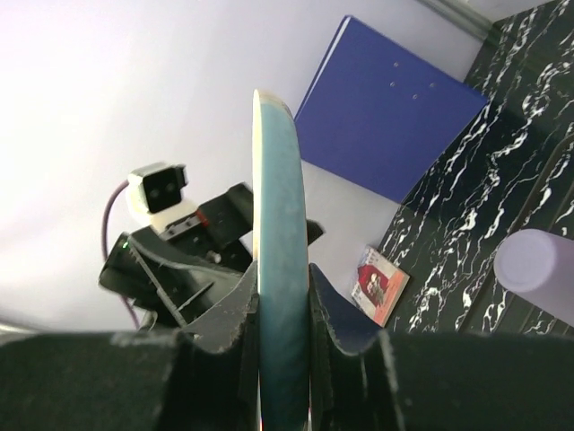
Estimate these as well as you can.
deeper object, the surface at 447,203 vs the small card located at 376,283: the small card located at 376,283
nearer the camera, the surface at 62,109 or the surface at 552,252: the surface at 552,252
the surface at 496,188 distance from viewpoint: 57.8 cm
lens-to-surface at 121,32 distance: 66.3 cm
distance camera to the surface at 334,303: 9.4 cm
